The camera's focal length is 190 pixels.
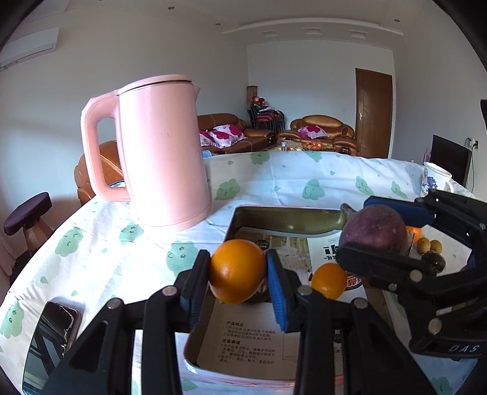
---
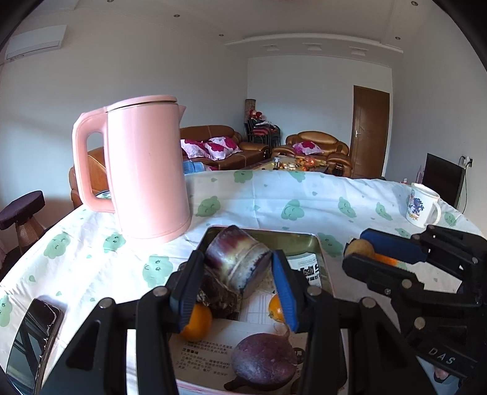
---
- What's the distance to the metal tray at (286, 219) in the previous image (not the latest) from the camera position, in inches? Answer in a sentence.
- Looking through the camera, the metal tray at (286, 219) in the previous image (not the latest) is about 9.7 inches away.
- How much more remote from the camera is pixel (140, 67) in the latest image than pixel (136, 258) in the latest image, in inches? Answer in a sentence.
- Pixel (140, 67) in the latest image sits deeper in the scene than pixel (136, 258) in the latest image, by 64.2 inches.
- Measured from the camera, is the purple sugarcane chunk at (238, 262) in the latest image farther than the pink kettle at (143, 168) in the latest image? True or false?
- False
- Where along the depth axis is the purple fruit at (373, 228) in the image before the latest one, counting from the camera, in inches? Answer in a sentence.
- The purple fruit at (373, 228) in the image before the latest one is at a depth of 3.4 inches.
